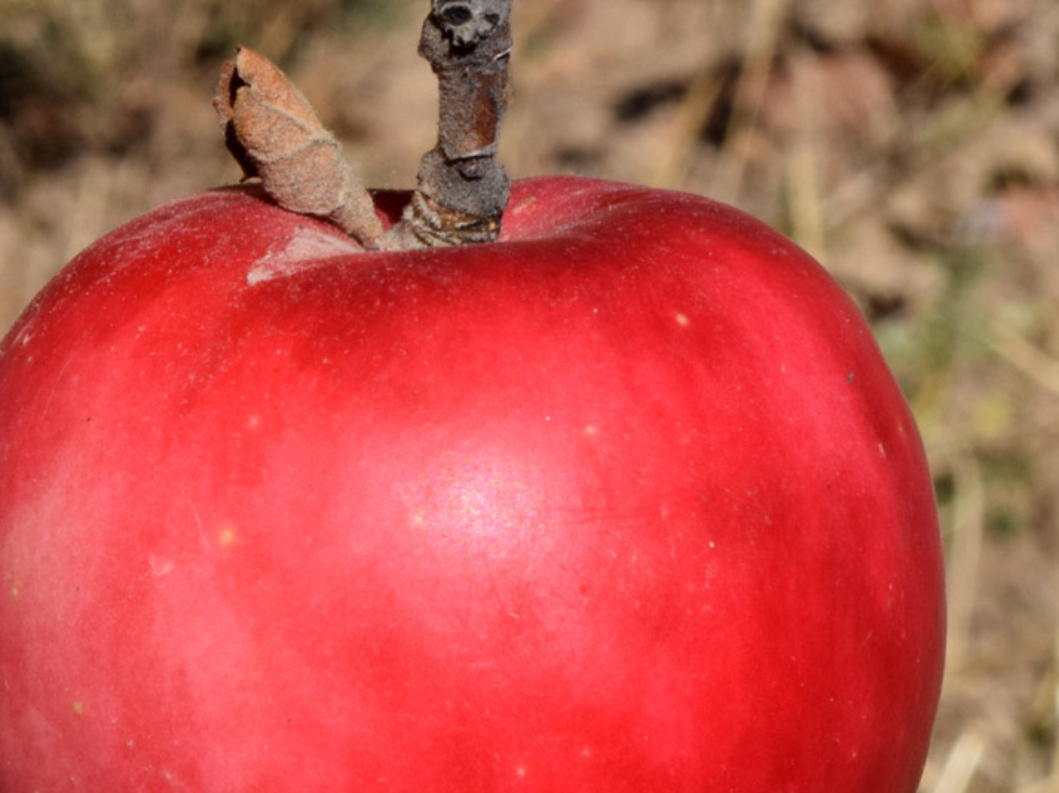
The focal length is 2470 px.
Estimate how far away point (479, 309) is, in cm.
17.9
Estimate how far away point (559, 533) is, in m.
0.17
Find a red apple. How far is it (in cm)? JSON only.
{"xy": [440, 649], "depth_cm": 17.4}
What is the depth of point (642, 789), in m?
0.18
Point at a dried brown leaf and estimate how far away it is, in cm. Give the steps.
Pixel: (291, 146)
Opposite edges: (226, 64), (372, 244)
Size in the image = √((372 − 226)² + (244 − 64)²) = 232 px
Physical size ≈ 1.8 cm
Depth = focal length × physical size ÷ size in the image = 2470 × 1.8 ÷ 232 = 19.2 cm
